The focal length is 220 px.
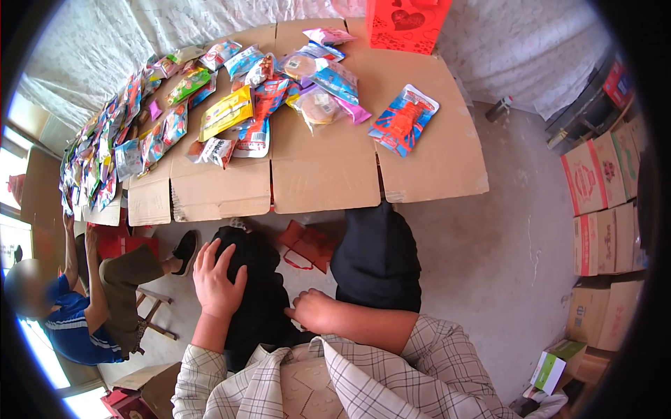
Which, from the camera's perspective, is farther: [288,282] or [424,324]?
[288,282]

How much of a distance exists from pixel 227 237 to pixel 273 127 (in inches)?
10.38

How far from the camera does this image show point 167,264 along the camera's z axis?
736mm

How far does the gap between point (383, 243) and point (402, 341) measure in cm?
18.5

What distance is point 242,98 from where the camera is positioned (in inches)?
17.01

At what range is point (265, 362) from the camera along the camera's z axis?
23.1 cm

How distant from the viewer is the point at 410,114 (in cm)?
43.8

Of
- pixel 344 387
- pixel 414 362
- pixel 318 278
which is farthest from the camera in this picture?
pixel 318 278

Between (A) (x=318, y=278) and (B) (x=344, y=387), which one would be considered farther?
(A) (x=318, y=278)

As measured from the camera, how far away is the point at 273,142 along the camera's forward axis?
442mm

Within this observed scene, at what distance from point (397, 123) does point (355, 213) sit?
22.0cm

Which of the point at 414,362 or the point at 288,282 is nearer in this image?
the point at 414,362

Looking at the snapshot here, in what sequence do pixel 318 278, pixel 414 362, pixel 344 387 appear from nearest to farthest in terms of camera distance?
pixel 344 387 → pixel 414 362 → pixel 318 278

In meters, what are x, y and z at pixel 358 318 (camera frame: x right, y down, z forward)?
(0.056, 0.204, 0.330)

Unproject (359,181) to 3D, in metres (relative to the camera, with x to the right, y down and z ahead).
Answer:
(0.069, -0.041, 0.444)

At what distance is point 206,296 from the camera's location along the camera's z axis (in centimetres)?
33.4

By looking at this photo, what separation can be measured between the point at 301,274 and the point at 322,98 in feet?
2.22

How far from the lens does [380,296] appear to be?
0.34m

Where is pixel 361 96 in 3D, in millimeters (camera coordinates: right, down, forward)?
(85, -249, 467)

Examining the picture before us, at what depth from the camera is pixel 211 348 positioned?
0.936ft

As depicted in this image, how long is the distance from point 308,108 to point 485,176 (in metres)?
0.44

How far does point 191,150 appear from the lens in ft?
1.37

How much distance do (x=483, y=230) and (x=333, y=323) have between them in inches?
34.64
